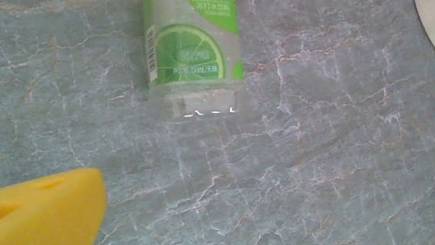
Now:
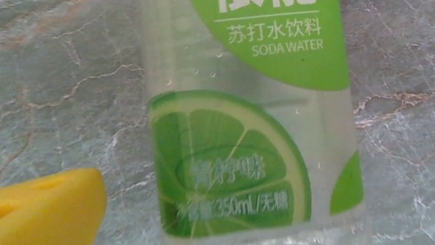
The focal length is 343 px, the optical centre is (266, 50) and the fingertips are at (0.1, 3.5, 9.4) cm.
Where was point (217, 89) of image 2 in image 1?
[192, 24]
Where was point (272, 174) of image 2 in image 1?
[211, 58]
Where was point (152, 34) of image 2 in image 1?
[165, 2]
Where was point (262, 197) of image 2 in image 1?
[207, 66]
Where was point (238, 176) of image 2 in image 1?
[198, 58]
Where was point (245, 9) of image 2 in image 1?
out of view
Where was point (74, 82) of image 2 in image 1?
[85, 37]
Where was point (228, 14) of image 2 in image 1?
out of view
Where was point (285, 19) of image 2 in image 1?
[217, 3]
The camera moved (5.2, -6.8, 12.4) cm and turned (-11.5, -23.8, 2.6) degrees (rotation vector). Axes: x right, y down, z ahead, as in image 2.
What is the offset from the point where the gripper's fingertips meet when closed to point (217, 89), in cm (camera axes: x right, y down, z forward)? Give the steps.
Match in image 1: (192, 24)
Lens distortion: small
With the camera's turn undone = (192, 24) rotated by (11.5, 23.8, -2.6) degrees = (334, -48)
Parallax in y = -48 - 89 = -137 px
Pixels from centre = -48 - 50 = -98 px
Depth = (focal length * move down - pixels from centre * move ahead) / parallax = (343 * (-6.8) - (-98) * 12.4) / (-137) = (-2332.4 - (-1215.2)) / (-137) = -1117.2 / (-137) = 8.2 cm
Right of the camera = (x - centre x) * depth / focal length = (217 - 266) * 8.2 / 343 = -1.2 cm
Down from the camera = (y - centre y) * depth / focal length = (89 - 50) * 8.2 / 343 = 0.9 cm
From the fingertips = (right, down, depth) - fingertips = (-1.2, 0.9, 8.2) - (0.1, 3.5, 9.4) = (-1.3, -2.6, -1.2) cm
Is that point where the fingertips would close? no
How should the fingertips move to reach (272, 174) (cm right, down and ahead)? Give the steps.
Match in image 1: (211, 58)
Lens distortion: small
With the camera's turn undone = (211, 58) rotated by (11.5, 23.8, -2.6) degrees = (355, -14)
Parallax in y = -14 - 174 = -188 px
Pixels from centre = -14 - 50 = -64 px
Depth = (focal length * move down - pixels from centre * move ahead) / parallax = (343 * (-6.8) - (-64) * 12.4) / (-188) = (-2332.4 - (-793.6)) / (-188) = -1538.8 / (-188) = 8.2 cm
Right of the camera = (x - centre x) * depth / focal length = (272 - 266) * 8.2 / 343 = 0.1 cm
Down from the camera = (y - centre y) * depth / focal length = (174 - 50) * 8.2 / 343 = 3.0 cm
From the fingertips = (right, down, depth) - fingertips = (0.1, 3.0, 8.2) - (0.1, 3.5, 9.4) = (0.0, -0.5, -1.2) cm
Is that point where the fingertips would close? yes
